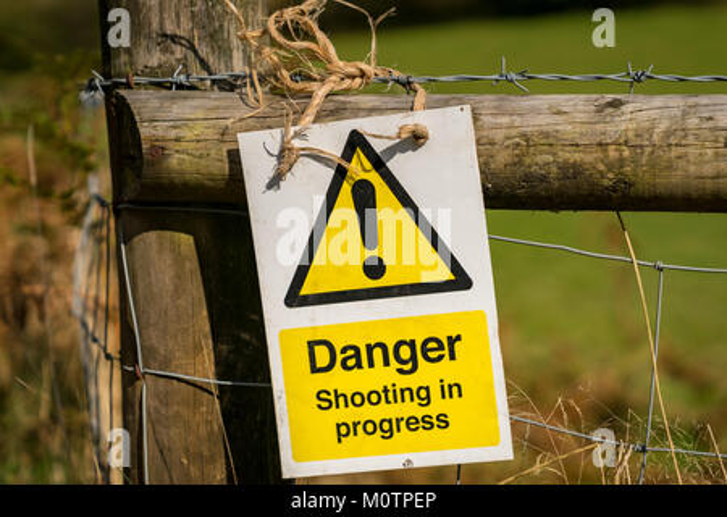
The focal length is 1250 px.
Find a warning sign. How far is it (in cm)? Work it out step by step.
Pixel: (380, 298)
Endpoints: (357, 120), (399, 466)
Size in pixels = sqrt((399 - 357)^2 + (466 - 120)^2) = 349 px
Physical size ≈ 29.7 cm
Depth = focal length * physical size / size in pixels = 1250 * 29.7 / 349 = 106.4 cm
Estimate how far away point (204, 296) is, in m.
1.156
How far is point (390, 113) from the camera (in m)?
1.055
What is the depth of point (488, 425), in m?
1.065
